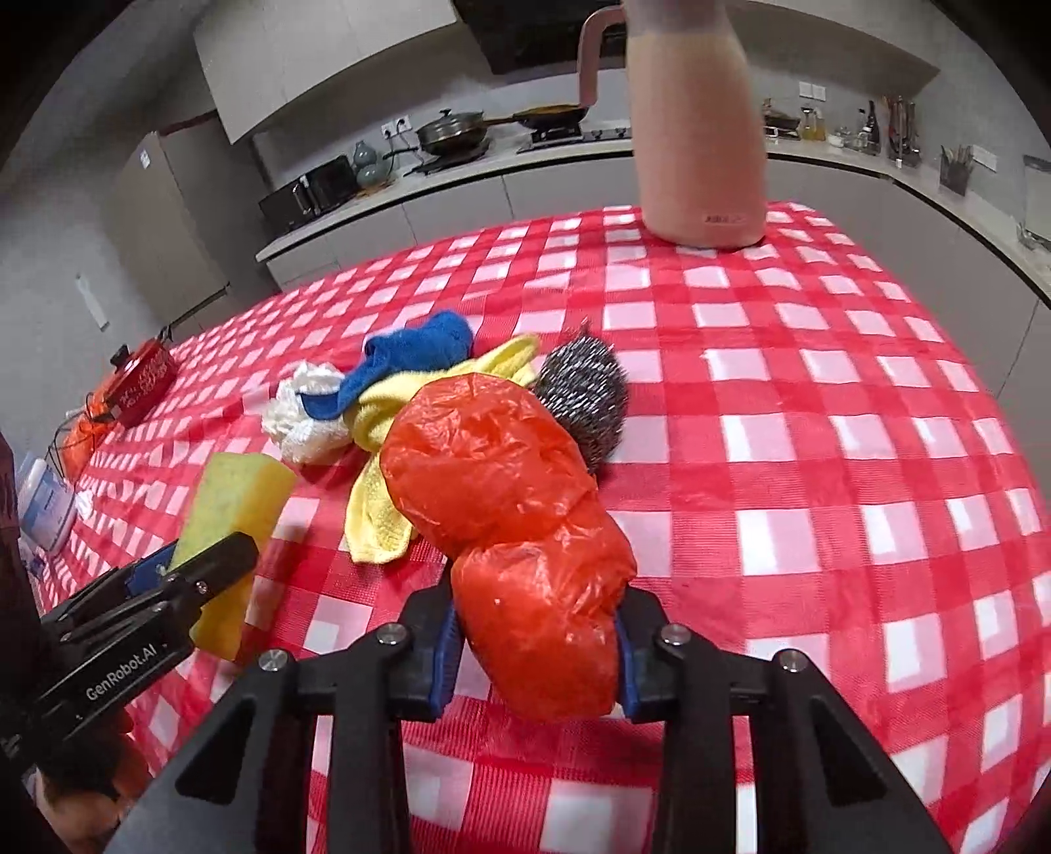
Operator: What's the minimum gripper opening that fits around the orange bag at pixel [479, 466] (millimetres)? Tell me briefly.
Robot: About 42 mm, judging by the image.
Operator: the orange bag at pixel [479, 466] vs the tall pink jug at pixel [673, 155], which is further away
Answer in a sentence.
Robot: The tall pink jug is farther.
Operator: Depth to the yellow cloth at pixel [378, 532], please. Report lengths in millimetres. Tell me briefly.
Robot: Maybe 173 mm.
